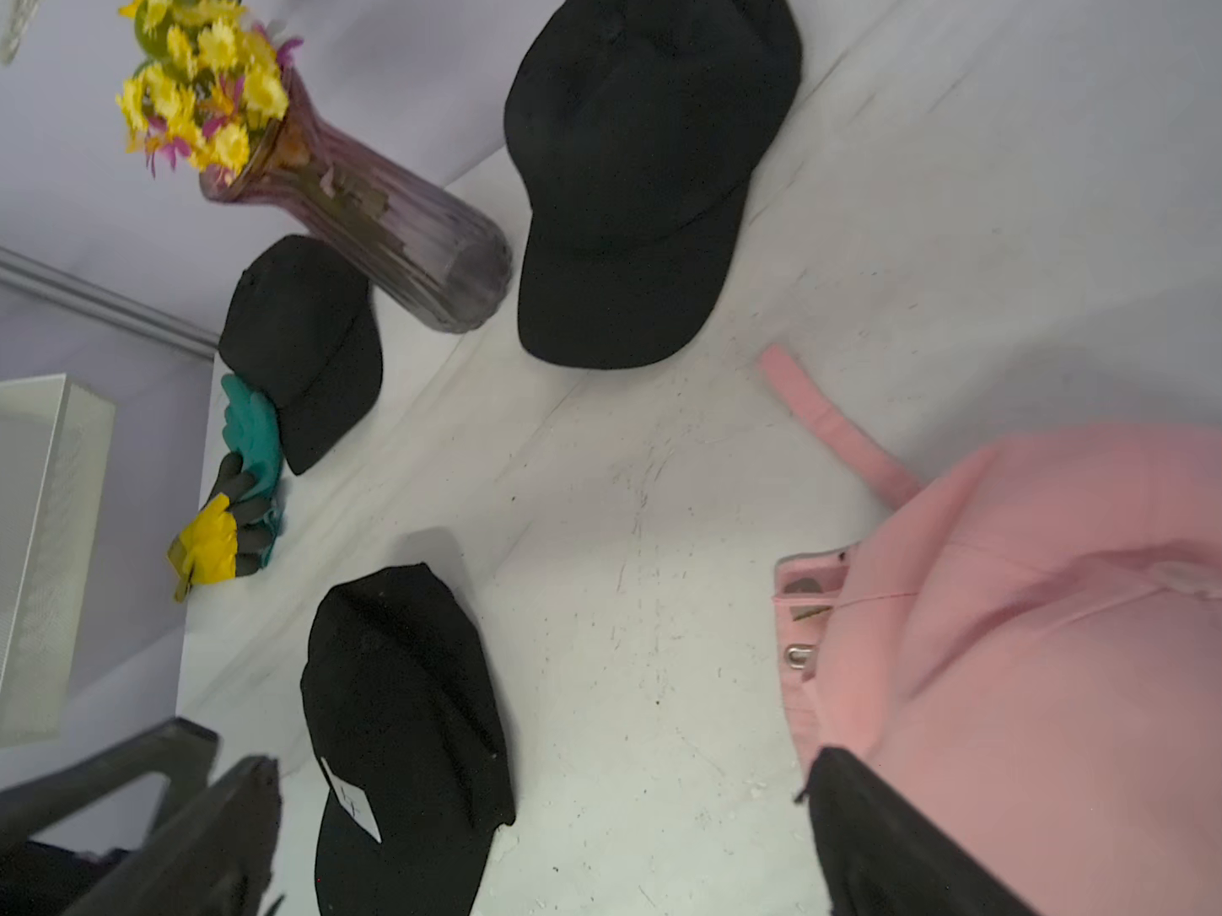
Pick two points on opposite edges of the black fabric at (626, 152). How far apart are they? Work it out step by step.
Physical size ≈ 17.2 cm
Edge pixels: (506, 106), (743, 197)
Apparent size = √((743 − 506)² + (197 − 106)²) = 254 px
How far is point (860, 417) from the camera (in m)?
0.308
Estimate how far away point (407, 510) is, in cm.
51.3
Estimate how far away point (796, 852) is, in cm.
28.4
